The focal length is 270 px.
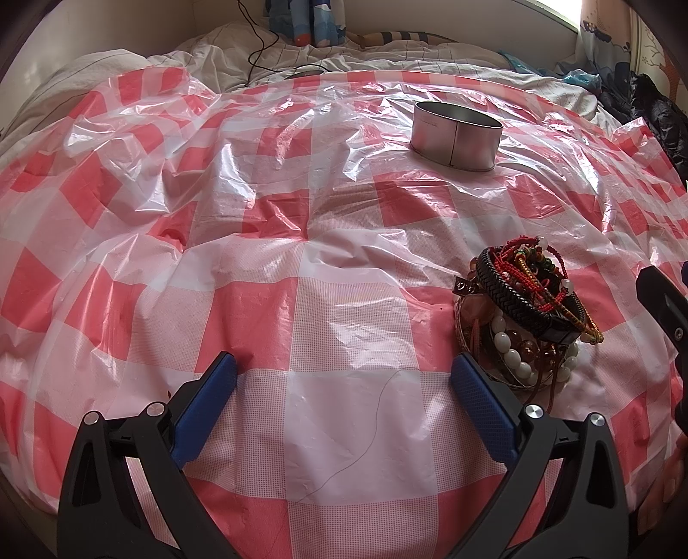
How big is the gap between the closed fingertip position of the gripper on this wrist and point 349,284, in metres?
0.036

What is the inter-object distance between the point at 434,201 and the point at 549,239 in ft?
0.330

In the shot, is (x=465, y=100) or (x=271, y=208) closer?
(x=271, y=208)

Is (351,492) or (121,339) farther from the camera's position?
(121,339)

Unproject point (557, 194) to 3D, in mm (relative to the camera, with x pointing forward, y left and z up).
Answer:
(195, -222, 89)

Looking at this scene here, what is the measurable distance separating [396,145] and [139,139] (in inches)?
11.06

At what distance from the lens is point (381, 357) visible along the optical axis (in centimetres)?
11.2

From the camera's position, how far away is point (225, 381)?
0.316 ft

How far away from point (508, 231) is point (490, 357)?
0.103 meters

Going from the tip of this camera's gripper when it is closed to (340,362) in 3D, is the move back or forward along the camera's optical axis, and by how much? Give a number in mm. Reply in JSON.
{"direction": "back", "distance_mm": 21}

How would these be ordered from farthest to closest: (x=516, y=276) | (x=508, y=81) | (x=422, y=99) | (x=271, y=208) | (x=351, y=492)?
(x=508, y=81) → (x=422, y=99) → (x=271, y=208) → (x=516, y=276) → (x=351, y=492)

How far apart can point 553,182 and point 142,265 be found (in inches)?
15.61

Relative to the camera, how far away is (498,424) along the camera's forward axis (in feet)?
0.211

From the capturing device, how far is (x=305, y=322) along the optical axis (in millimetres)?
124

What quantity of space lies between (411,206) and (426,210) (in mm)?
12

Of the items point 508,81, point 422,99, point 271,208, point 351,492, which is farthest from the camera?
point 508,81

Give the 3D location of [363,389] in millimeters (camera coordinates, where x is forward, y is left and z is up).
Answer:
(101, -9, -44)

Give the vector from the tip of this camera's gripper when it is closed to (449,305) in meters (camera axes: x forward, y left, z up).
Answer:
(0.009, -0.060, 0.021)

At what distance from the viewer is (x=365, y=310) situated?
0.428ft

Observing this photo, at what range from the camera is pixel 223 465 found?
80 millimetres

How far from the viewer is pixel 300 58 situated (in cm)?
57.0

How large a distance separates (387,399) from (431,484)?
0.135 ft

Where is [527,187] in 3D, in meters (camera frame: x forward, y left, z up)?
(0.191, -0.173, 0.086)

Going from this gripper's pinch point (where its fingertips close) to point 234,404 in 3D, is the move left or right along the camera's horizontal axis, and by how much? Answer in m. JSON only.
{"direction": "left", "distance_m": 0.045}

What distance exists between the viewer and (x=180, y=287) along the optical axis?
0.482ft

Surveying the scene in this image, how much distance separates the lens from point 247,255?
0.533 feet

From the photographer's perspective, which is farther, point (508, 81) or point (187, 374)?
point (508, 81)
